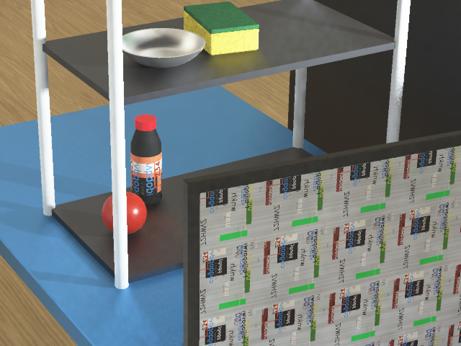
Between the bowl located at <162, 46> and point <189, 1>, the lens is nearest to the bowl located at <162, 46>.
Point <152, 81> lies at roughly 5 feet from the camera.
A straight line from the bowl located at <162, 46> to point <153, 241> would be 1 foot long.
